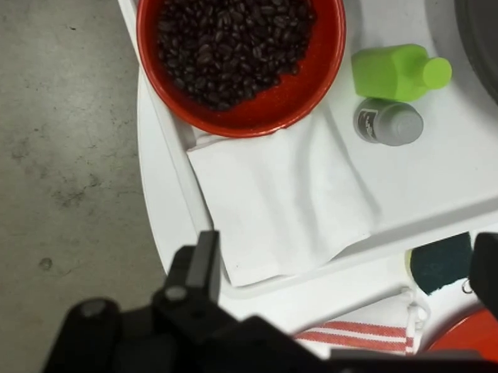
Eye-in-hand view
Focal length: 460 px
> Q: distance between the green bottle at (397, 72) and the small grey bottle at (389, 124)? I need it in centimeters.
Approx. 4.9 cm.
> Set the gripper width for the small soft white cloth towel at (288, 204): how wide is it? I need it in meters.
Approx. 0.143 m.
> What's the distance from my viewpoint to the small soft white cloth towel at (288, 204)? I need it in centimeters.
Approx. 42.9 cm.
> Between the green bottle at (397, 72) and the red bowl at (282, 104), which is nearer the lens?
The green bottle.
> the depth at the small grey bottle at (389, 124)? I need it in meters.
Approx. 0.377 m.
